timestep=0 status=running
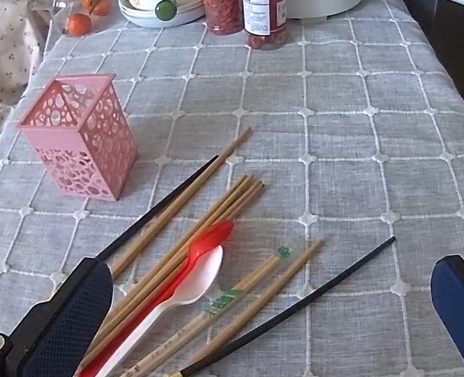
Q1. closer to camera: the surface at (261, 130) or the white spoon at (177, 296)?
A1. the white spoon at (177, 296)

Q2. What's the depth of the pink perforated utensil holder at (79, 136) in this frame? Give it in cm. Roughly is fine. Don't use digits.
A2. thirty centimetres

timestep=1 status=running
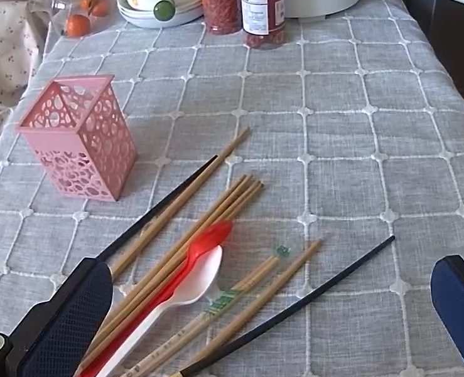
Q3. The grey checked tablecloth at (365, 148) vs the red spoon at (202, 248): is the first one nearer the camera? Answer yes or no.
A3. no

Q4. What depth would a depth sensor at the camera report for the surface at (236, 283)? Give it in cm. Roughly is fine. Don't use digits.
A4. thirty centimetres

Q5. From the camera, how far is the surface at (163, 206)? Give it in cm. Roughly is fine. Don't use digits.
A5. thirty-five centimetres

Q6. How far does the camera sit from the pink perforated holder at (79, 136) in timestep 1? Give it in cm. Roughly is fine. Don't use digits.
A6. thirty centimetres

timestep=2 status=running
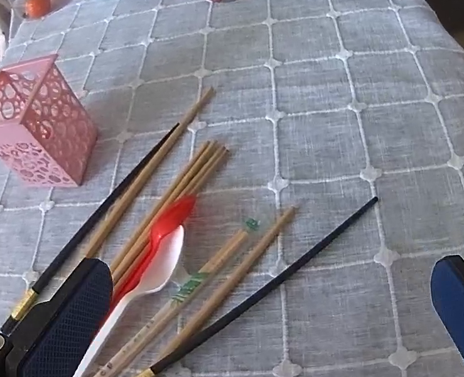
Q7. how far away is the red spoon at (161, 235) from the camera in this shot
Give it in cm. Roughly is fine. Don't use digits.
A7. twenty-seven centimetres

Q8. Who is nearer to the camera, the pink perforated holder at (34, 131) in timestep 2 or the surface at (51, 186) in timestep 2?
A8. the pink perforated holder at (34, 131) in timestep 2

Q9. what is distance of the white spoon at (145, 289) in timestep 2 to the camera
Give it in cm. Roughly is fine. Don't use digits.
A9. twenty-six centimetres

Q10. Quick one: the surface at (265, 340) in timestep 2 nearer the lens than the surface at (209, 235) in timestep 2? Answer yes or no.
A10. yes

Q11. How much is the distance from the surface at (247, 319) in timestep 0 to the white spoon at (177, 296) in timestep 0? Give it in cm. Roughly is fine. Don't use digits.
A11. six centimetres

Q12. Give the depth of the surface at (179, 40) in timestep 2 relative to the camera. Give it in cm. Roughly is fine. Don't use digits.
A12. forty-two centimetres

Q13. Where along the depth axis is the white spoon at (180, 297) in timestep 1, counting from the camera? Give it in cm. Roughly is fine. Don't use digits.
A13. twenty-nine centimetres

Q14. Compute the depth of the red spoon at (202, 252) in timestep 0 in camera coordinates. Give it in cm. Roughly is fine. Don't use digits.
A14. thirty centimetres

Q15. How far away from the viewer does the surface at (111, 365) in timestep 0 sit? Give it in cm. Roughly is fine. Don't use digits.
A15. twenty-six centimetres

